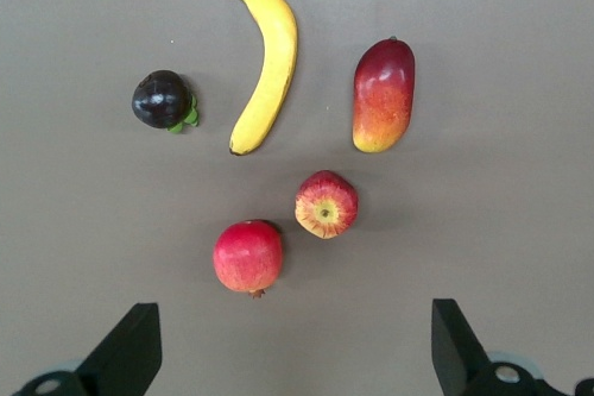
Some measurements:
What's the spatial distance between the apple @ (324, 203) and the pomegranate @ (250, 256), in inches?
3.9
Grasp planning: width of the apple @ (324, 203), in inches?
2.7
